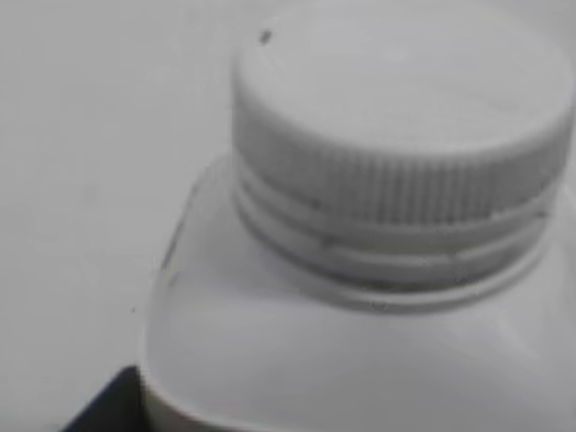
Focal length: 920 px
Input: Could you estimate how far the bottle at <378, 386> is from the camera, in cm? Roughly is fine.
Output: 10 centimetres.
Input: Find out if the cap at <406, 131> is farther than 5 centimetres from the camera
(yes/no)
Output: Yes.
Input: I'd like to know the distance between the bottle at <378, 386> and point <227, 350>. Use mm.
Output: 17 millimetres.
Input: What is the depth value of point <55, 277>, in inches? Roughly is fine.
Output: 10 inches.
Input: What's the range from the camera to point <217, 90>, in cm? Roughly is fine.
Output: 33 centimetres.
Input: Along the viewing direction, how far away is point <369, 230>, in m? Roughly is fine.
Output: 0.10 metres.
